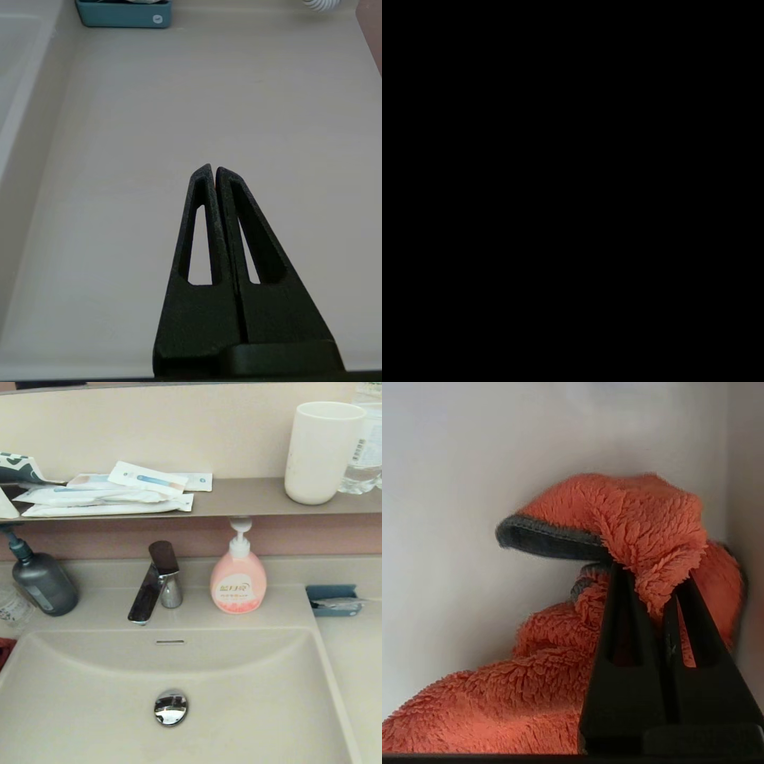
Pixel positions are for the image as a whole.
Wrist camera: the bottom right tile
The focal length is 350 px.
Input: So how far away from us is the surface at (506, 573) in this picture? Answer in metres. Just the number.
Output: 0.164
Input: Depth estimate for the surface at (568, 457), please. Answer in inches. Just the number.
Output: 6.4
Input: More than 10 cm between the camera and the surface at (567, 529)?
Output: yes
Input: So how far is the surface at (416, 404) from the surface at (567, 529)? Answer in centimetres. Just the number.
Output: 9.3
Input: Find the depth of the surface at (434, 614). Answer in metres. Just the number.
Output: 0.166
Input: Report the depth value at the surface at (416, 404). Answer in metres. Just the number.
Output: 0.164
